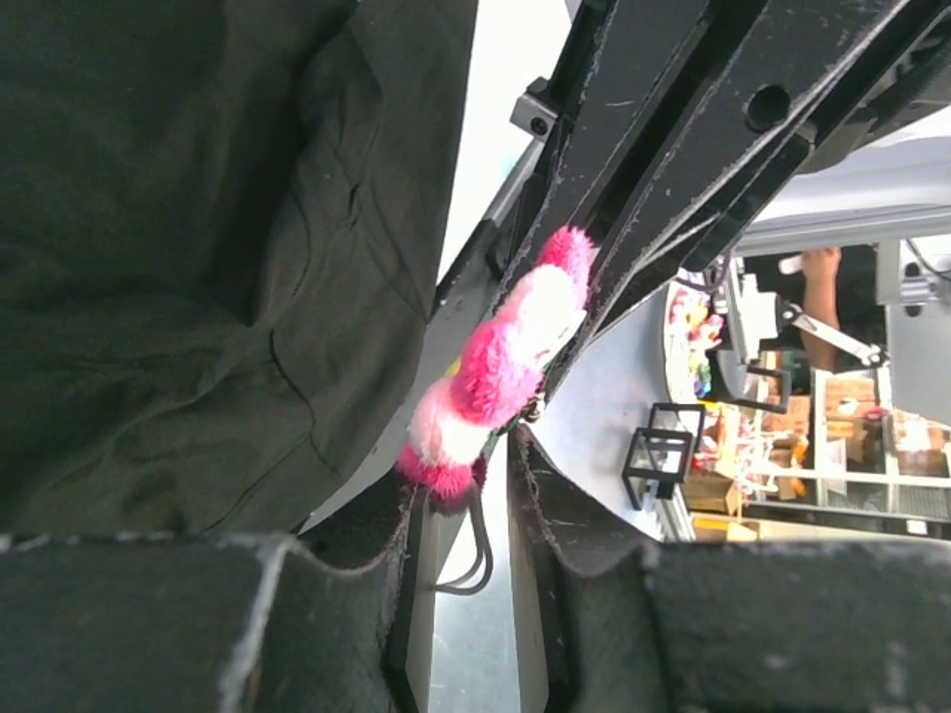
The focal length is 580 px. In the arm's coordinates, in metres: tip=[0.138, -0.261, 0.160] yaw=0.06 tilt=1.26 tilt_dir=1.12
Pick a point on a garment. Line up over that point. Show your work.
Garment: at (229, 170)
Where the gripper would land: (177, 426)
Gap right in the picture ≈ 0.020 m
Gap up in the picture ≈ 0.112 m
Picture right, in the arm's axes = (cos(yaw), sin(yaw)) = (cos(0.06), sin(0.06)) = (0.998, 0.060)
Picture up, in the arm's axes = (-sin(yaw), cos(yaw)) = (-0.060, 0.998)
Move = gap right · picture right + gap up · picture up = 0.020 · (0.998, 0.060) + 0.112 · (-0.060, 0.998) = (0.013, 0.113) m
Goal = tip + move = (0.138, -0.261) + (0.013, 0.113) = (0.151, -0.148) m
Length of the move = √(0.013² + 0.113²) = 0.114 m
Lined up to begin with (within 0.02 m)? 0.114 ≥ 0.02, so no
